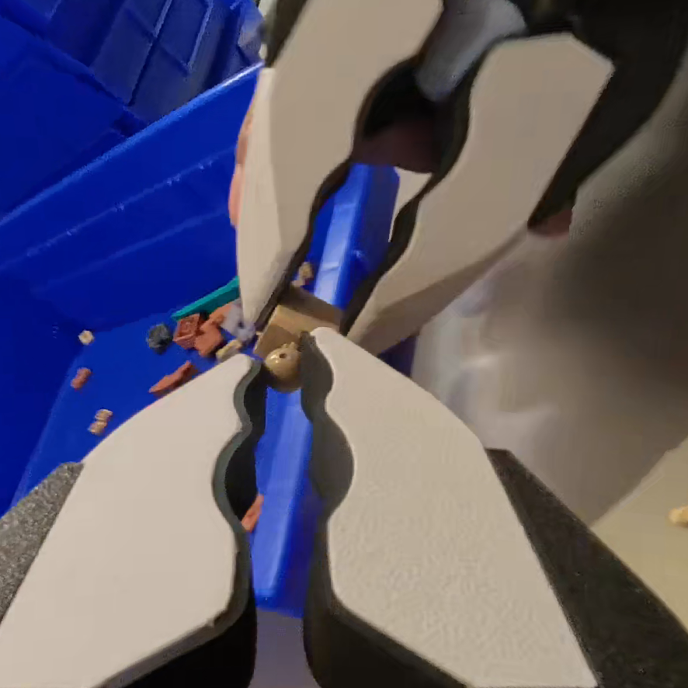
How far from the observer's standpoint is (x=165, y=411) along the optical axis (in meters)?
0.102

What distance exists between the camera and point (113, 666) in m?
0.061

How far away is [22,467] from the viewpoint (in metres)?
0.398

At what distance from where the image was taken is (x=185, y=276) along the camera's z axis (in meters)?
0.381

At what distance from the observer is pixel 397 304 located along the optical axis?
0.146 metres

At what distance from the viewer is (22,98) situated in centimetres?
33.6

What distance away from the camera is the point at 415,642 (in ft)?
0.218

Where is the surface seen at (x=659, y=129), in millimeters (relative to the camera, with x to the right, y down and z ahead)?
(122, -82, 271)

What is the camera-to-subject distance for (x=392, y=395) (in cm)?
10.9

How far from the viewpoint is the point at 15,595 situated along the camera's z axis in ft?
0.220
